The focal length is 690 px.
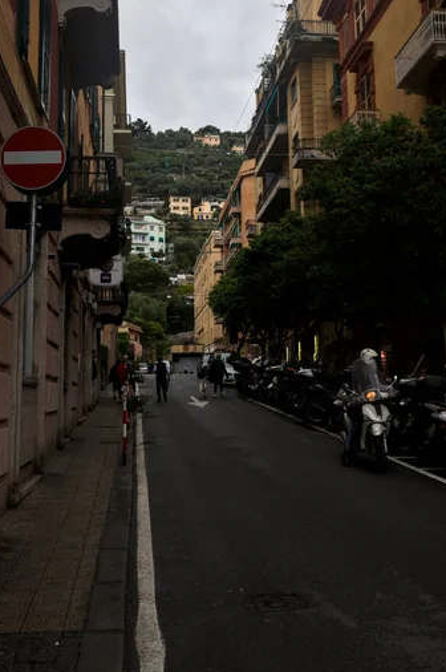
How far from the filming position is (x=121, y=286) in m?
27.9

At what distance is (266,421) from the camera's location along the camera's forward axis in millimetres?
18275

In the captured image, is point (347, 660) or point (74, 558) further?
point (74, 558)

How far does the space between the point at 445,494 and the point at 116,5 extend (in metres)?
11.3

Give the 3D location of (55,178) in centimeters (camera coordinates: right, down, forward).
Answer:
(-153, -143, 619)

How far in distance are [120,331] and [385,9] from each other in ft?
159

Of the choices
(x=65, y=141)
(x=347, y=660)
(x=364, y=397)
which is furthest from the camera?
(x=65, y=141)

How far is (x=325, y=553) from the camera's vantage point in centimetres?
605

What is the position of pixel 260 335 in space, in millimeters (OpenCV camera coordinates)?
(2236, -47, 40643)

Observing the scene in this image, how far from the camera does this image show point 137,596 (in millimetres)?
5095

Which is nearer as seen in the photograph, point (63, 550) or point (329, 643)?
point (329, 643)

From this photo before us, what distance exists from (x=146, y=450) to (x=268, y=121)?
116 feet

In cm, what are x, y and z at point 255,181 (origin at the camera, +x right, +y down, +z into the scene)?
(275, -1307, 5758)

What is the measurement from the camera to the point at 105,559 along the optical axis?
577cm

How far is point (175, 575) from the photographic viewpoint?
557cm

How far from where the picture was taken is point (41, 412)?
10205 mm

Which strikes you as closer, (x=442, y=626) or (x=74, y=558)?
(x=442, y=626)

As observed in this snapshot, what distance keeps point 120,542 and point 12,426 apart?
2.23m

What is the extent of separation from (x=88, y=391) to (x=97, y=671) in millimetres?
17658

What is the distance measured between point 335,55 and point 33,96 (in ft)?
98.1

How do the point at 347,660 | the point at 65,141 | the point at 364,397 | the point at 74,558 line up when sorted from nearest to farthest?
1. the point at 347,660
2. the point at 74,558
3. the point at 364,397
4. the point at 65,141

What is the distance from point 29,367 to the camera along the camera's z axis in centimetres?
978

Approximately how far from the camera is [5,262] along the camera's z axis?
24.3ft
